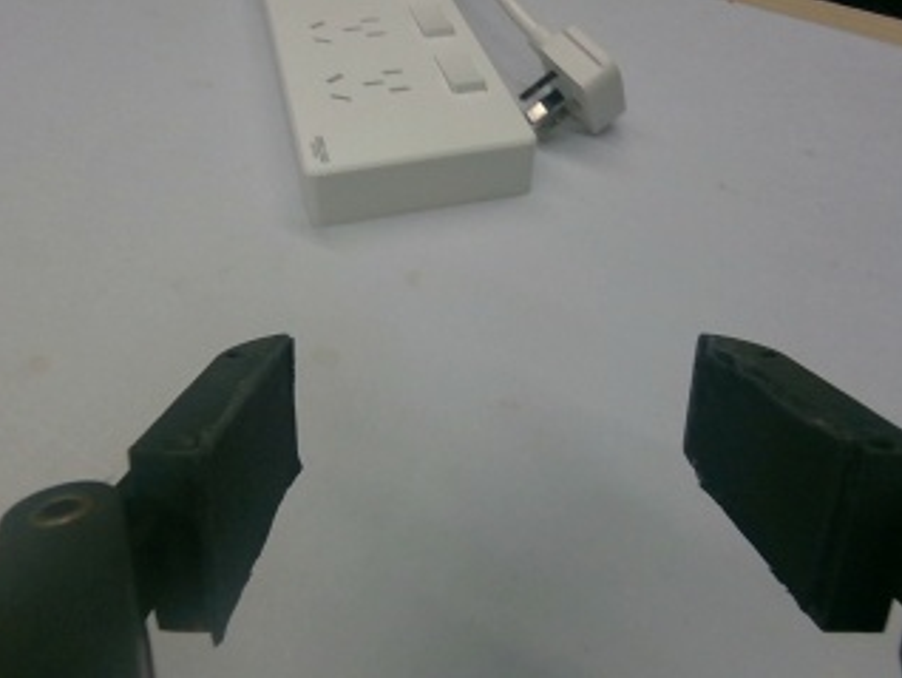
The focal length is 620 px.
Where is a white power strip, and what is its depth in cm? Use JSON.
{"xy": [412, 134], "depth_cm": 22.3}
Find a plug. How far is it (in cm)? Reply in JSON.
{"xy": [577, 89], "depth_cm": 24.6}
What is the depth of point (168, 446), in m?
0.067
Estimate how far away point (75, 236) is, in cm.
22.3
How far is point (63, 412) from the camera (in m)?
0.179
